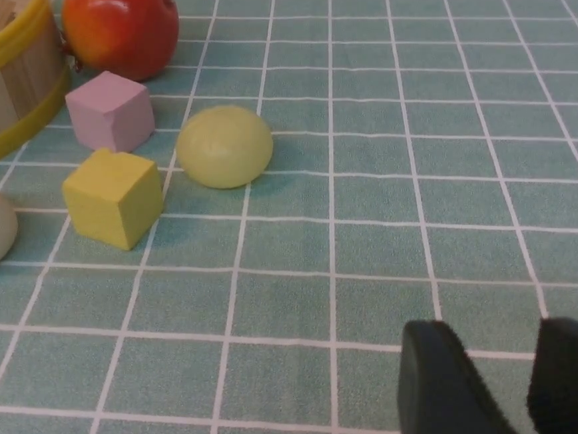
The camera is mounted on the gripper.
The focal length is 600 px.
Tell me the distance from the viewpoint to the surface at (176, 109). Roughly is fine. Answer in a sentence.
The surface at (176, 109) appears at a camera distance of 40 cm.
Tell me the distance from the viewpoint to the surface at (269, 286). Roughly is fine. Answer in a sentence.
The surface at (269, 286) appears at a camera distance of 29 cm.
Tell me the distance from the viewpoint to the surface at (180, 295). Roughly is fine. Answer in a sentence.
The surface at (180, 295) appears at a camera distance of 29 cm.
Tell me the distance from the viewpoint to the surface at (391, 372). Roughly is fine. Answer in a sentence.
The surface at (391, 372) appears at a camera distance of 26 cm.
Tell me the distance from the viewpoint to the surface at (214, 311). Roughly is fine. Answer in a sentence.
The surface at (214, 311) appears at a camera distance of 28 cm.
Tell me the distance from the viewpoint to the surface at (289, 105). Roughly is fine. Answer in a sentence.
The surface at (289, 105) appears at a camera distance of 41 cm.
